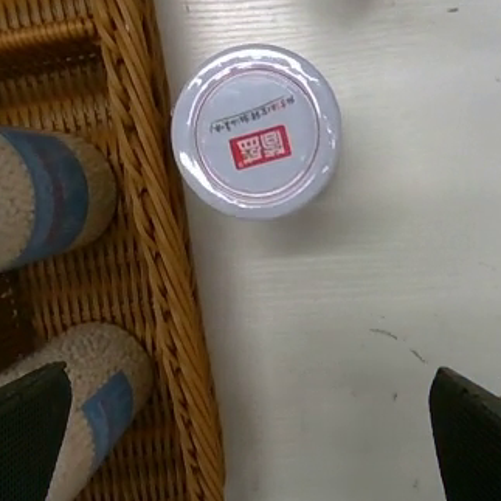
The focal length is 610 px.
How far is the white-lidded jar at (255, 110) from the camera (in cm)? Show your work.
Physical size ≈ 6.0 cm
Opposite edges: (255, 44), (255, 217)
Size in pixels = 217 - 44 = 173 px
Depth = focal length × physical size / size in pixels = 610 × 6.0 / 173 = 21.2 cm
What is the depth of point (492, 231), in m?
0.308
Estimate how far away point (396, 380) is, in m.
0.332
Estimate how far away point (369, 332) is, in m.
0.326
